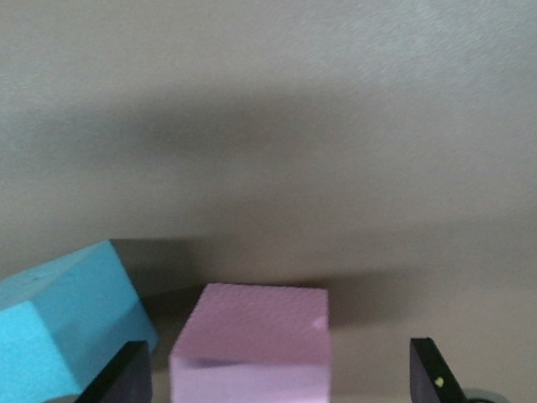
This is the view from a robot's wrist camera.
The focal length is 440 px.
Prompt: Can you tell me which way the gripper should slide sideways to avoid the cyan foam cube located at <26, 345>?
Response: right

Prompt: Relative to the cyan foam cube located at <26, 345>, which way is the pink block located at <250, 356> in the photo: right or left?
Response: right

